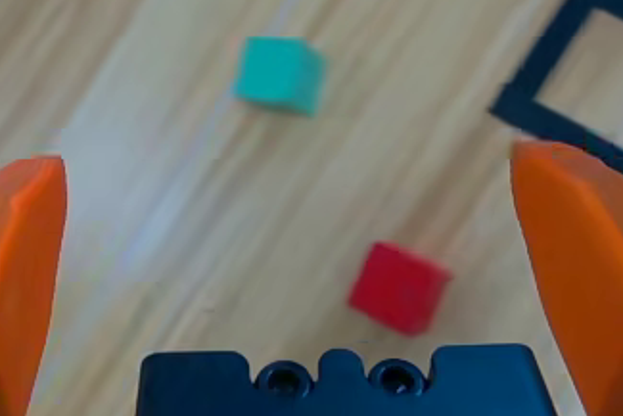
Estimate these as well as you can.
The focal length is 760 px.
grip width for the green cube @ 280,69 - 5.3 cm
range to the red cube @ 401,286 - 40.7 cm
the green cube @ 280,69 camera depth - 46.4 cm
